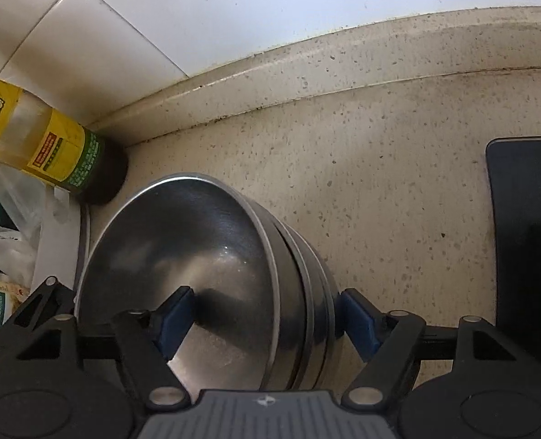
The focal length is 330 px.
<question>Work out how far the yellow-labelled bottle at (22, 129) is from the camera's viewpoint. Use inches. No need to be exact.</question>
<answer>Along the camera's viewing axis, the yellow-labelled bottle at (22, 129) is 9 in out.</answer>
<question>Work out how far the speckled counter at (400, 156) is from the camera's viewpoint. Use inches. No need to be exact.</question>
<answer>Along the camera's viewing axis, the speckled counter at (400, 156) is 8 in out.</answer>
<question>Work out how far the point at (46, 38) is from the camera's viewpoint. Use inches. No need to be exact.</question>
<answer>Along the camera's viewing axis, the point at (46, 38) is 8 in out.</answer>
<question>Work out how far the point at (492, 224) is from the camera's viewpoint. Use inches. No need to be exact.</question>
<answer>Along the camera's viewing axis, the point at (492, 224) is 6 in out.</answer>
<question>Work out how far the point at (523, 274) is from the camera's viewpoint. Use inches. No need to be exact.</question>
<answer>Along the camera's viewing axis, the point at (523, 274) is 6 in out.</answer>
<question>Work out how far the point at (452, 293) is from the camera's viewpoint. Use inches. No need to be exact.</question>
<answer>Along the camera's viewing axis, the point at (452, 293) is 6 in out.</answer>
